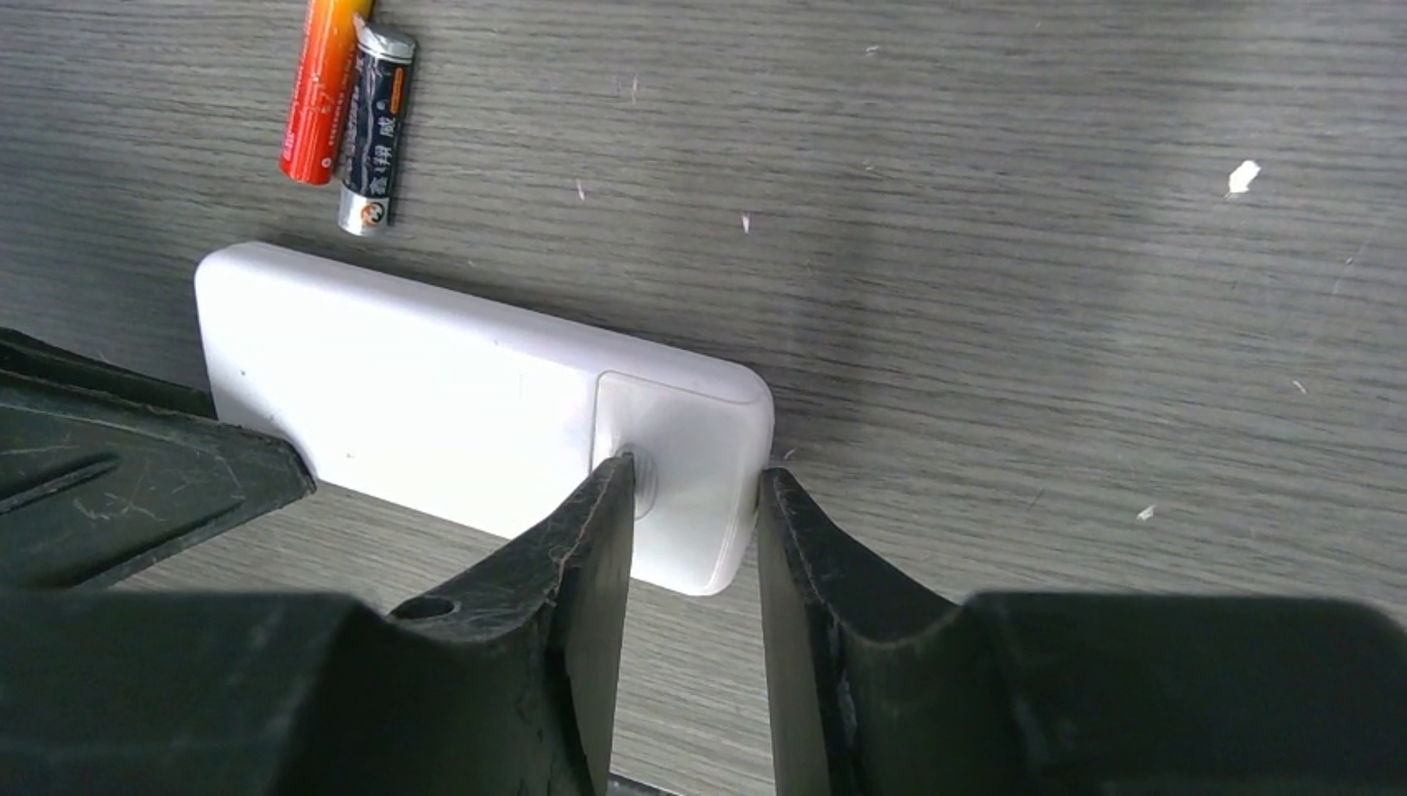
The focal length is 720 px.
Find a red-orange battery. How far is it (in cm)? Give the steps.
Pixel: (329, 95)
Opposite edges: (294, 83), (348, 94)
Span in the image = sqrt((348 - 294)^2 + (94 - 83)^2) = 55 px
True span: about 1.1 cm
Depth = focal length * true span / span in the image = 720 * 1.1 / 55 = 14.4 cm
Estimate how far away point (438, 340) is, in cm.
15.0
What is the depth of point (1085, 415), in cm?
13.3
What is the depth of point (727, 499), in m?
0.145
